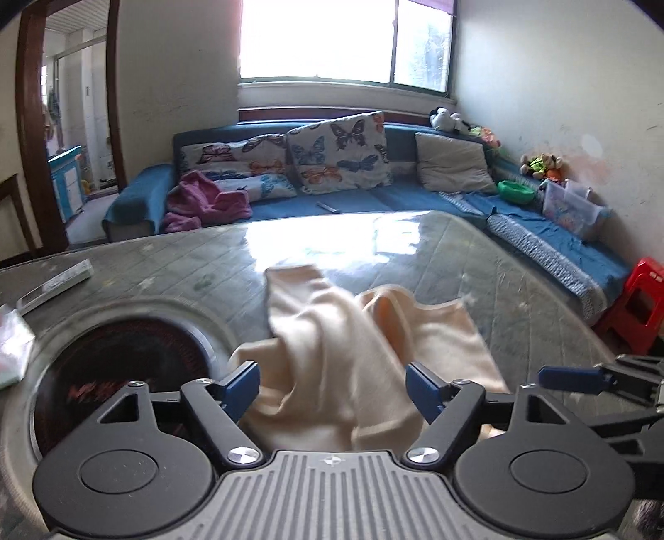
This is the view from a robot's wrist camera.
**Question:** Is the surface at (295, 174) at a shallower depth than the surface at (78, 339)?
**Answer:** No.

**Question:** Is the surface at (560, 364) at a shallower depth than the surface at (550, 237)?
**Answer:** Yes.

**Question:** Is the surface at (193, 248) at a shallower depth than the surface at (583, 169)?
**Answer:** Yes.

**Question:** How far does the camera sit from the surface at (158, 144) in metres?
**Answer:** 1.51 m.

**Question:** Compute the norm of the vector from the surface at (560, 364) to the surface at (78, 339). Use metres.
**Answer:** 0.58 m.

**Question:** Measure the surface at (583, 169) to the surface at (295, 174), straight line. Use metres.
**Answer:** 1.91 m.

